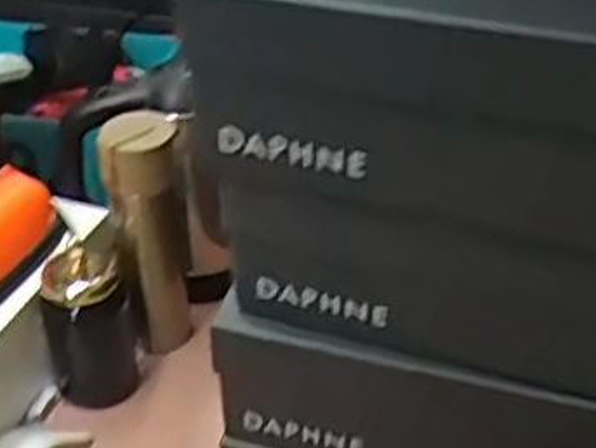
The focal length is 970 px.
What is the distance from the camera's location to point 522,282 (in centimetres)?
45.3

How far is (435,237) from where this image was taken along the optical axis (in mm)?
452

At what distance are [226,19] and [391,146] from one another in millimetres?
92

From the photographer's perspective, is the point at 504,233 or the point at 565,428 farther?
the point at 565,428

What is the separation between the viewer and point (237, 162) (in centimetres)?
47.5

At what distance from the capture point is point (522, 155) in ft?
1.344

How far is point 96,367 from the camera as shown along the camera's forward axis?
2.786 ft

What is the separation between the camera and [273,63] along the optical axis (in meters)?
0.422

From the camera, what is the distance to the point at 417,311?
1.621ft

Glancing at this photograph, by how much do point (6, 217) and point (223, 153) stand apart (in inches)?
16.35

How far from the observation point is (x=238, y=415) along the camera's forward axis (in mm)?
584

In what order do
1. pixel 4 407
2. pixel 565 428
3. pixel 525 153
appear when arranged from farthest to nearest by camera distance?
pixel 4 407 > pixel 565 428 > pixel 525 153

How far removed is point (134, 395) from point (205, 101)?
1.599 ft

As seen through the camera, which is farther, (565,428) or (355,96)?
(565,428)

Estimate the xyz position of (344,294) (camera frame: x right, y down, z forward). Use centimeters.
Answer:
(2.4, 3.7, 51.2)

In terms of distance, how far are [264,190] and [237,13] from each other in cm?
10.0

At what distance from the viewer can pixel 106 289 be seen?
0.817m

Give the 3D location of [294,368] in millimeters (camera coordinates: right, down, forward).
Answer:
(-2, 81, 546)

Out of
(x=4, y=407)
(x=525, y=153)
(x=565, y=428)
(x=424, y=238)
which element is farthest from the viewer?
(x=4, y=407)

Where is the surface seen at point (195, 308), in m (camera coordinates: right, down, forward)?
(-0.103, 0.085, 0.968)

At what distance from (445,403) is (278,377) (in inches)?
3.71

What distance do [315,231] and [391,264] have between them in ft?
0.134

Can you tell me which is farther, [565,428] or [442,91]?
[565,428]
